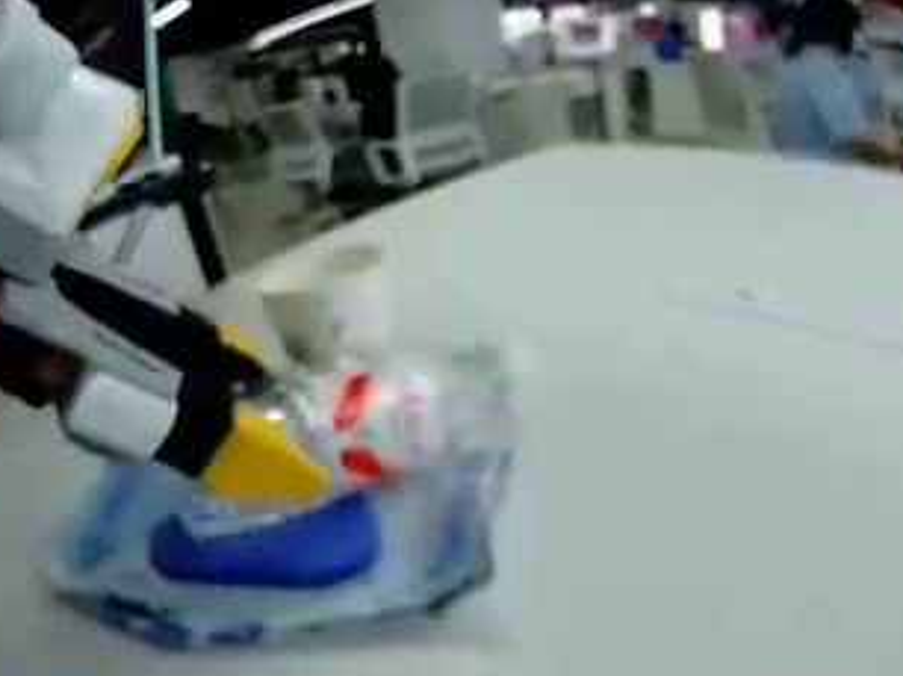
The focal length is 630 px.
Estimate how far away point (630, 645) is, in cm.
18.8
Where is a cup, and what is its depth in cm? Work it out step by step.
Pixel: (331, 299)
Endpoints: (269, 317), (390, 291)
Apparent size = √((390 − 269)² + (317 − 291)²) = 124 px
Real size ≈ 6.4 cm
Distance = focal length × real size / apparent size = 630 × 6.4 / 124 = 32.5 cm
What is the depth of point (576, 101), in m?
3.19
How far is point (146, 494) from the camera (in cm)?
30.2
